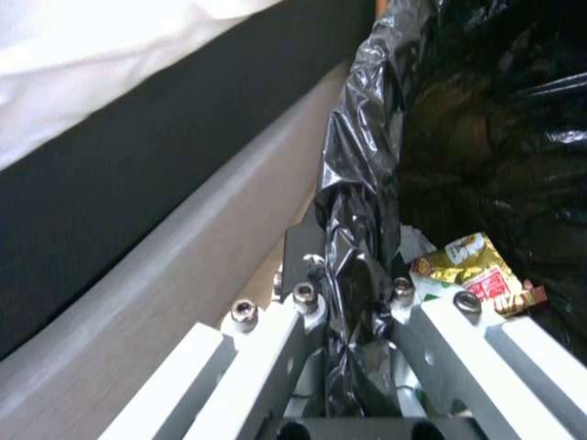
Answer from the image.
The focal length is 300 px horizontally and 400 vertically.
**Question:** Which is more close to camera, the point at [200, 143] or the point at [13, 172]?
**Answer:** point at [13, 172]

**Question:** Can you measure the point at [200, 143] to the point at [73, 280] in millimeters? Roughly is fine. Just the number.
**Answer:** 200

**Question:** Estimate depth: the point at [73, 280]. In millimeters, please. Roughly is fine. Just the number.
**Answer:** 344

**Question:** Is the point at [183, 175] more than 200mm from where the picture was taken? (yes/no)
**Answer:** Yes.

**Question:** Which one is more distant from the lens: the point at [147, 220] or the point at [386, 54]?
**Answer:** point at [147, 220]

